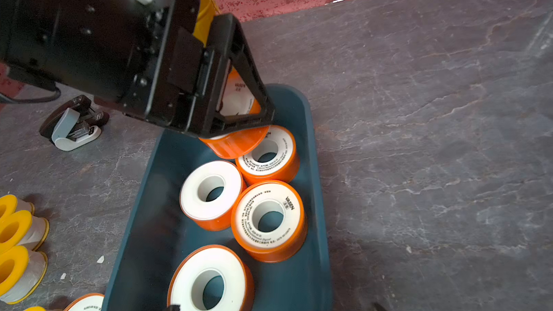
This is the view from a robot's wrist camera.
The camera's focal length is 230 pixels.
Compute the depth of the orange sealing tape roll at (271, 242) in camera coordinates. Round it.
20 cm
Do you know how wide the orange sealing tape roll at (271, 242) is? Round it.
7 cm
